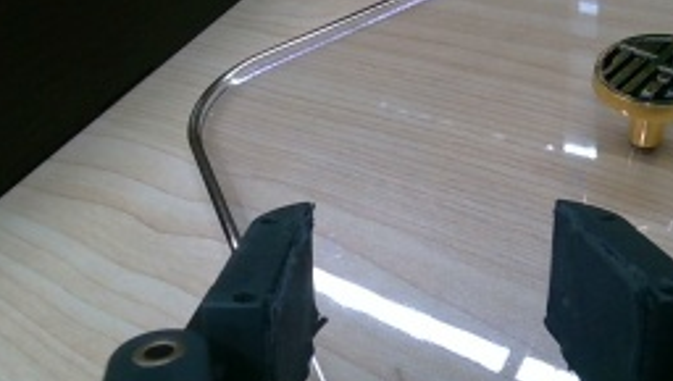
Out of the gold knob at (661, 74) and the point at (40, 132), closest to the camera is the gold knob at (661, 74).
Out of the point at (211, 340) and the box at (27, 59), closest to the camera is the point at (211, 340).
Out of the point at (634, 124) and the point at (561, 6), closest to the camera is the point at (634, 124).
